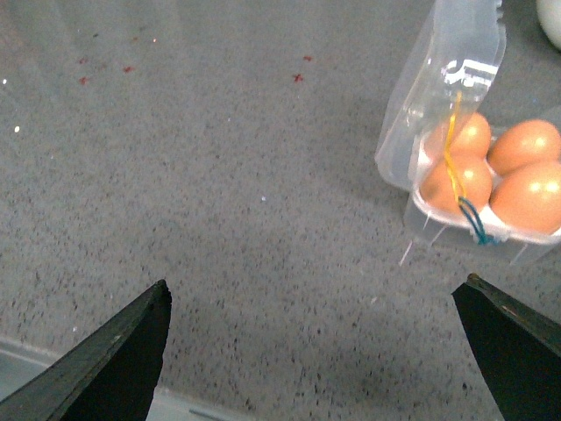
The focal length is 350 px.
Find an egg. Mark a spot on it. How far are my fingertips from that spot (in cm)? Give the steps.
Where the fingertips would meet: pixel (310, 289), depth ≈ 10.2 cm
Egg: pixel (527, 197), depth ≈ 20.7 cm
Ahead = object depth − fingertip depth = 20.7 − 10.2 = 10.5 cm
Right of the fingertips ≈ 13.9 cm
Down from the fingertips ≈ -3.2 cm
Straight-line distance = √(ahead² + right² + down²) = √(10.5² + 13.9² + (-3.2)²) = 17.7 cm
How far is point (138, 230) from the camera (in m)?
0.26
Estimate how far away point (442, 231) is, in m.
0.23
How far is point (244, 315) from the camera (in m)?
0.22
